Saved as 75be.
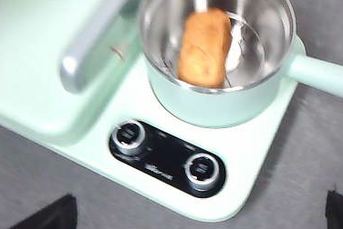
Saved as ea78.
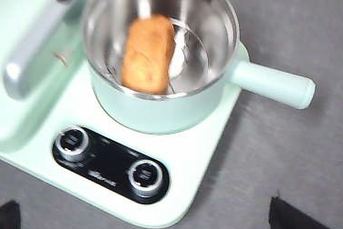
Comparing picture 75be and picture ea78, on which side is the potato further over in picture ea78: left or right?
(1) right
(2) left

2

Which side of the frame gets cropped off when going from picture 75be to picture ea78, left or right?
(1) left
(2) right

1

